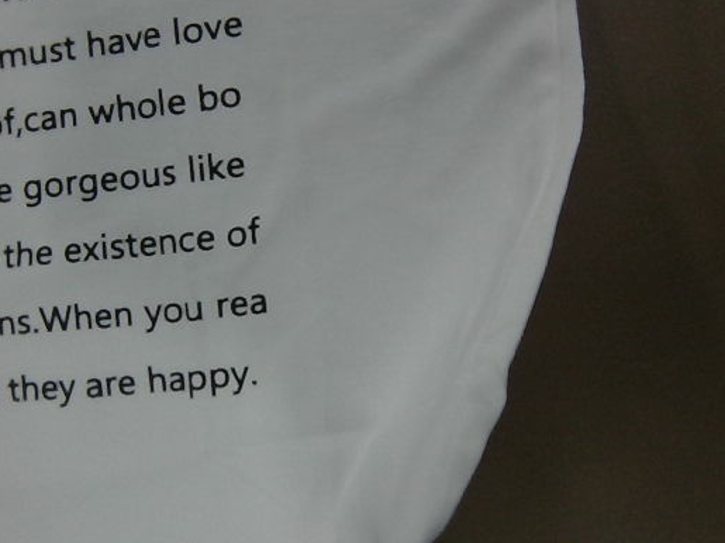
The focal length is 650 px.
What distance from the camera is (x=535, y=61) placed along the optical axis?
0.19 m

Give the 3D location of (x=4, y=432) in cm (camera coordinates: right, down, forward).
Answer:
(-11.4, 5.1, 20.4)

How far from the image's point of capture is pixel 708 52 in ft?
0.63

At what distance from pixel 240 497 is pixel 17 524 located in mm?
74

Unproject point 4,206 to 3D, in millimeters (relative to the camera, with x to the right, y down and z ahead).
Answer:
(-114, -21, 202)

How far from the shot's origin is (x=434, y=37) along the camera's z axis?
0.19 meters

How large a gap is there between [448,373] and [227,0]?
13.0cm

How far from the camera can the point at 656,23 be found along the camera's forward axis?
192 mm

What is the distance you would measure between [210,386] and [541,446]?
0.331 ft

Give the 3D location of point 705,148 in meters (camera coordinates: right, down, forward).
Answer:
(0.100, -0.036, 0.192)

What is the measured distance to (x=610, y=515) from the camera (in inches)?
7.75

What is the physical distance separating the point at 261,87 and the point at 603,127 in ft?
0.34

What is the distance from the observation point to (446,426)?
0.18 m

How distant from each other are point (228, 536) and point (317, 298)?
7.7 centimetres

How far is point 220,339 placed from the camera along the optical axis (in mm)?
198

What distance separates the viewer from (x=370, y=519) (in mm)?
182

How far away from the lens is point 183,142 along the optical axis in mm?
198

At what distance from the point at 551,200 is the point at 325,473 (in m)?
0.10
